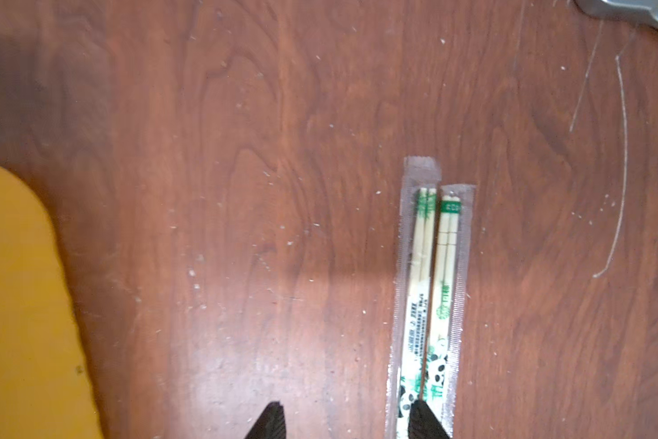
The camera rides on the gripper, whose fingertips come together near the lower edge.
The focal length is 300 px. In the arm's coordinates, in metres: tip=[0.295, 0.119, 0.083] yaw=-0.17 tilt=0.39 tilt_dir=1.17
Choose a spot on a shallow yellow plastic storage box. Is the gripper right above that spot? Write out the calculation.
Shallow yellow plastic storage box: pixel (7, 344)
Going straight down, the gripper lands at: (342, 335)
Gap right in the picture ≈ -0.139 m
Gap up in the picture ≈ 0.012 m, ignoring height (the point only appears below the landing spot because of the viewpoint)
Picture right, in the arm's axes = (cos(yaw), sin(yaw)) = (cos(-0.17), sin(-0.17)) = (0.986, -0.169)
Picture up, in the arm's axes = (-sin(yaw), cos(yaw)) = (0.169, 0.986)
Move = gap right · picture right + gap up · picture up = -0.139 · (0.986, -0.169) + 0.012 · (0.169, 0.986) = (-0.135, 0.035) m
Target = tip + move = (0.295, 0.119) + (-0.135, 0.035) = (0.160, 0.154) m
Length of the move = √((-0.135)² + 0.035²) = 0.139 m
Lined up (within 0.02 m)? 0.139 ≥ 0.02, so no
